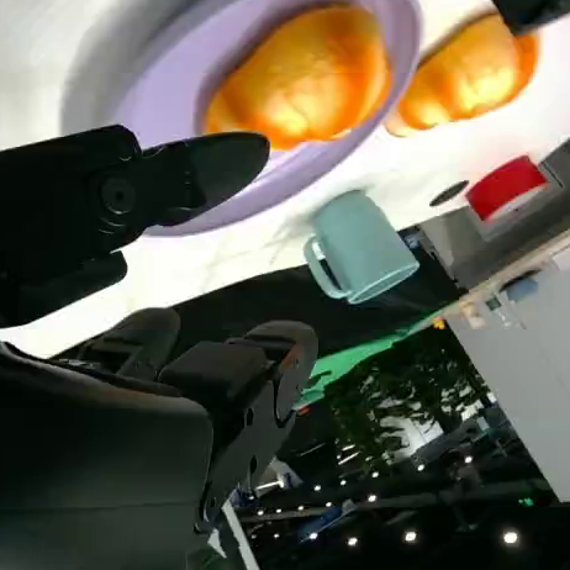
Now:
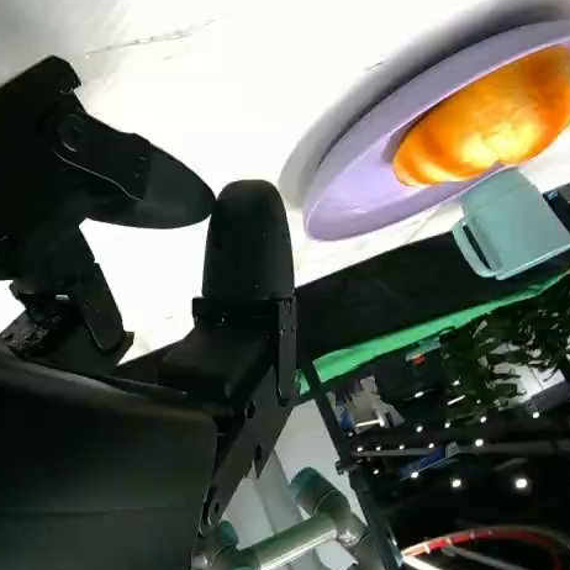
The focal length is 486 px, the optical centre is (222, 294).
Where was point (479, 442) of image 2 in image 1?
[372, 497]
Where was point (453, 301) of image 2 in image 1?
[326, 344]
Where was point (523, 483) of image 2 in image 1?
[412, 535]
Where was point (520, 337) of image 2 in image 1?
[402, 391]
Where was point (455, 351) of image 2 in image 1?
[345, 405]
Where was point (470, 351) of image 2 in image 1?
[359, 405]
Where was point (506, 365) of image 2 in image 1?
[391, 419]
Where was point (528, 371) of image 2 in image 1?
[411, 424]
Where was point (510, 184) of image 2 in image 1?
[357, 204]
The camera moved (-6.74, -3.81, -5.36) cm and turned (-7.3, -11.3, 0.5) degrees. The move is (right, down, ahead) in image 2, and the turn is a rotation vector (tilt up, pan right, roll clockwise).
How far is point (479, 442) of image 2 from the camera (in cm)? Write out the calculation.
Same point in image 1: (372, 497)
Lens distortion: small
Without the rotation = (372, 497) rotated by (7.3, 11.3, -0.5) degrees = (477, 439)
Disparity in y = 439 - 442 = -3 px, too small to triangulate
Estimated depth ≈ 452.7 cm
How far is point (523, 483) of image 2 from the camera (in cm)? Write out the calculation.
Same point in image 1: (412, 535)
Lens distortion: small
Without the rotation = (412, 535) rotated by (7.3, 11.3, -0.5) degrees = (521, 480)
Disparity in y = 480 - 483 = -3 px, too small to triangulate
Estimated depth ≈ 428.3 cm
